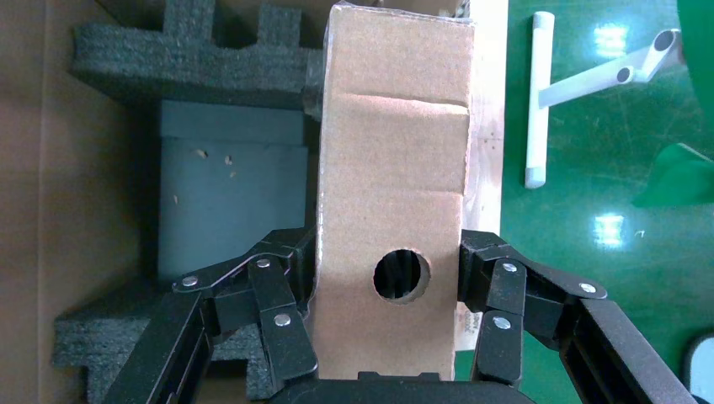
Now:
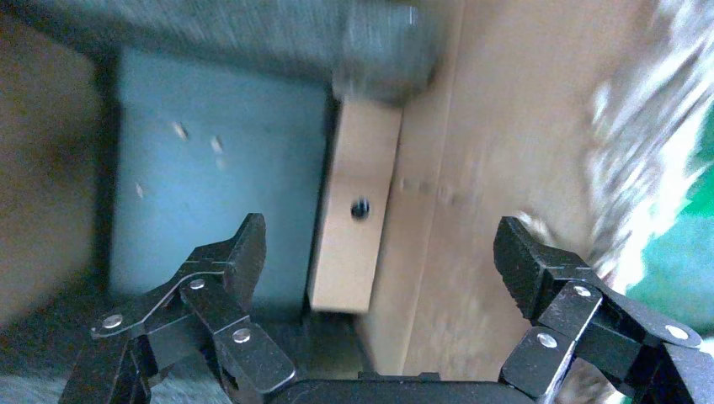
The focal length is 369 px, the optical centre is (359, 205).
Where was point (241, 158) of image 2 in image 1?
[247, 169]
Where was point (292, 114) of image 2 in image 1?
[281, 134]
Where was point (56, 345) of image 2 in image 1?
[126, 308]
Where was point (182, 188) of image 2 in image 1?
[206, 194]
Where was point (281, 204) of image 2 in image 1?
[279, 201]
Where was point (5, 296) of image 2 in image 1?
[91, 276]
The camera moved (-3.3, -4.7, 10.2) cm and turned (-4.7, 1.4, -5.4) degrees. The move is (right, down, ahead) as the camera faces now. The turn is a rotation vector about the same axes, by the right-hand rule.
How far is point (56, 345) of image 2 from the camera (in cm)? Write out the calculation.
Same point in image 1: (126, 308)
Lens distortion: small
With the camera's turn undone = (126, 308) rotated by (4.7, -1.4, 5.4) degrees = (110, 255)
Disparity in y = 255 - 345 = -90 px
Pixels from centre = 255 - 205 = 50 px
Depth = (focal length * move down - pixels from centre * move ahead) / disparity = (369 * (-4.7) - 50 * 10.2) / (-90) = (-1734.3 - 510) / (-90) = -2244.3 / (-90) = 24.9 cm
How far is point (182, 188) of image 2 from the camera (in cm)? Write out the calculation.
Same point in image 1: (206, 194)
Lens distortion: small
With the camera's turn undone = (206, 194) rotated by (4.7, -1.4, 5.4) degrees = (197, 148)
Disparity in y = 148 - 188 = -40 px
Pixels from centre = 148 - 205 = -57 px
Depth = (focal length * move down - pixels from centre * move ahead) / disparity = (369 * (-4.7) - (-57) * 10.2) / (-40) = (-1734.3 - (-581.4)) / (-40) = -1152.9 / (-40) = 28.8 cm
